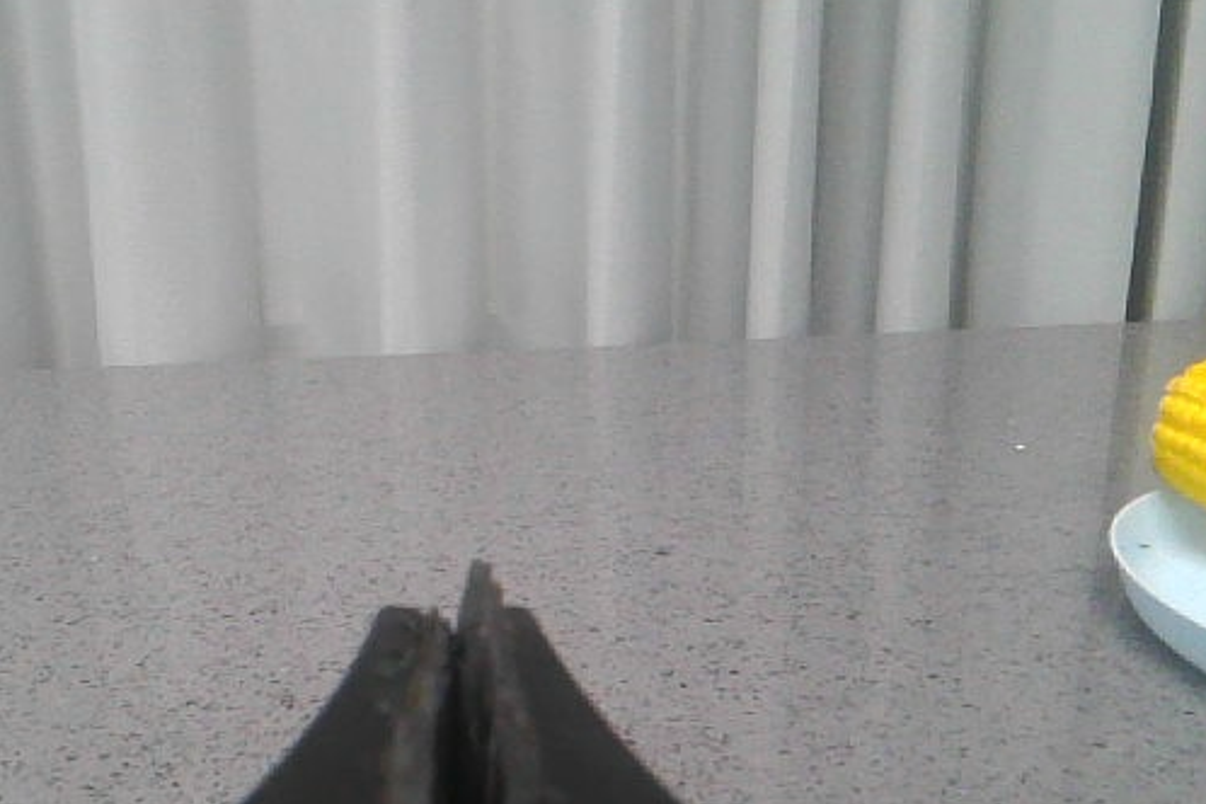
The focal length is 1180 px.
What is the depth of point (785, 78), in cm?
72.2
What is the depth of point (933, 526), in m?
0.450
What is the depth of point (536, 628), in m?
0.115
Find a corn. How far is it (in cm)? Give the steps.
Pixel: (1192, 437)
Edge pixels: (1192, 366), (1192, 500)
Span in the image = 500 - 366 = 134 px
Real span ≈ 4.6 cm
Depth = focal length * real span / span in the image = 1180 * 4.6 / 134 = 40.5 cm
